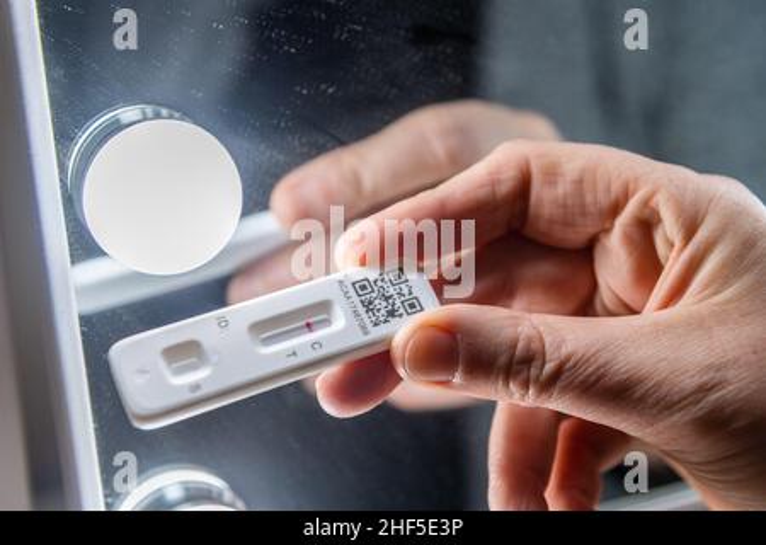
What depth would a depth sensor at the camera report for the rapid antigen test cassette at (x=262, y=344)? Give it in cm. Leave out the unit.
29.6
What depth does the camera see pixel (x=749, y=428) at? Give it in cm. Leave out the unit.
31.1
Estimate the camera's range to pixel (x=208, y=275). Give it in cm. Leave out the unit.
32.2
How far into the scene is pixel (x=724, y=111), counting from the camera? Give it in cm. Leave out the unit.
36.0
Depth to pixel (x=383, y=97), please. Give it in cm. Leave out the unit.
33.9
